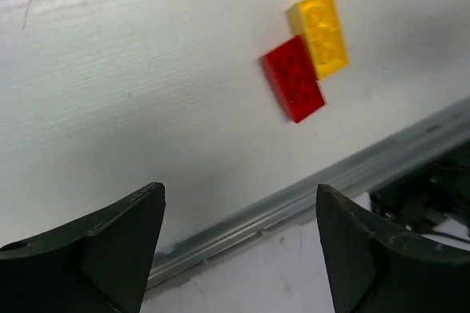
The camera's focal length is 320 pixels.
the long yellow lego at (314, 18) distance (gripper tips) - 0.16 m
